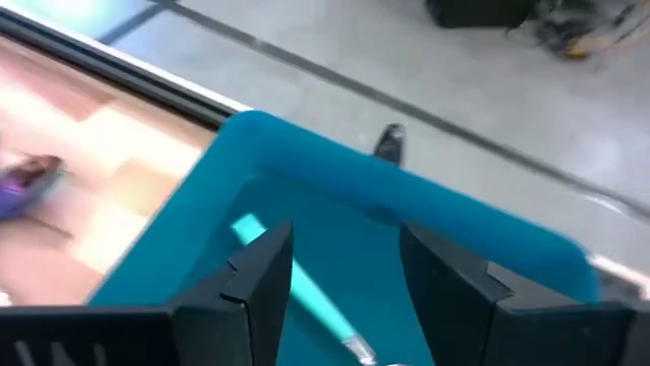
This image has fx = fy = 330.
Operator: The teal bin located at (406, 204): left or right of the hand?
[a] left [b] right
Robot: [b]
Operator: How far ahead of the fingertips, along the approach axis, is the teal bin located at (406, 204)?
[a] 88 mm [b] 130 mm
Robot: [b]
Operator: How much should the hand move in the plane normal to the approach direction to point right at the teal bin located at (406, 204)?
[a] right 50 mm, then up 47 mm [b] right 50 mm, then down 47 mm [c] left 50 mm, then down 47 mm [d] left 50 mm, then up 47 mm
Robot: [b]
